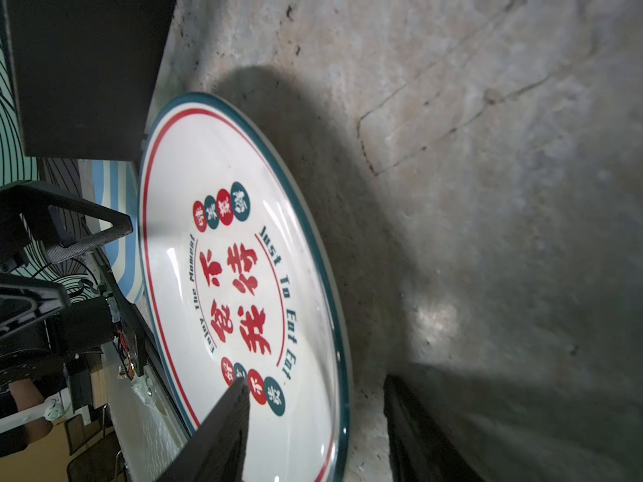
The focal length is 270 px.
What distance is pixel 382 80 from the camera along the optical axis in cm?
8.5

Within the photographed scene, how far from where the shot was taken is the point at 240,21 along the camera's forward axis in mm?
123

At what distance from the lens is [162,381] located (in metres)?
0.297

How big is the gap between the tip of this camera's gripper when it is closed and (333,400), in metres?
0.007

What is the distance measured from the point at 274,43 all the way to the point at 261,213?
66 millimetres

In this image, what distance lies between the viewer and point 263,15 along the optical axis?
113 mm

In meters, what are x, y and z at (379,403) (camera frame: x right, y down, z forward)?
(0.022, 0.057, 0.103)

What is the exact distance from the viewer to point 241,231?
0.135 m

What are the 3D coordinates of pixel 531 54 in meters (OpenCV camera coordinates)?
(0.047, -0.039, 0.062)

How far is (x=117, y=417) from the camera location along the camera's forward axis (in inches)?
23.02

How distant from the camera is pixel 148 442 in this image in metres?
0.404

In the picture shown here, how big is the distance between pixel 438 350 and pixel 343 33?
0.101 metres

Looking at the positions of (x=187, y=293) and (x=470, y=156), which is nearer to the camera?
(x=470, y=156)

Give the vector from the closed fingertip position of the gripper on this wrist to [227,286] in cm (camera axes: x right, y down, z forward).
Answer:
(-5.2, -2.5, 6.1)

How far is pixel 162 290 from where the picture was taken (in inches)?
8.32

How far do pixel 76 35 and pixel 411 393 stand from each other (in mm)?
181

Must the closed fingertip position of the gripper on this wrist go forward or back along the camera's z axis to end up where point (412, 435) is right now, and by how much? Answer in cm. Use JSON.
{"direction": "back", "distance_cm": 2.1}

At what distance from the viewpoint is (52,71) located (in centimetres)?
11.2

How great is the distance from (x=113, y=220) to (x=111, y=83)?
0.140 m

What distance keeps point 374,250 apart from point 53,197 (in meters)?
0.272

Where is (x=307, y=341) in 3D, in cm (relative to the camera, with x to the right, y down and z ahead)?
(-0.6, 3.9, 11.3)

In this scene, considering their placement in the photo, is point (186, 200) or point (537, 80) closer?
point (537, 80)

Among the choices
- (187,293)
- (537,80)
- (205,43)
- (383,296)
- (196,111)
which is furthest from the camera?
(187,293)

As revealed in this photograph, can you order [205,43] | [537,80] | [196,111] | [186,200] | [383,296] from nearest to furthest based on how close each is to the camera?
[537,80], [383,296], [196,111], [205,43], [186,200]

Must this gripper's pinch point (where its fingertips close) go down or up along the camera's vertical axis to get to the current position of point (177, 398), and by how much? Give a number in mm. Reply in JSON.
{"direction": "down", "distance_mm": 65}

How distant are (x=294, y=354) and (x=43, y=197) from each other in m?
0.250
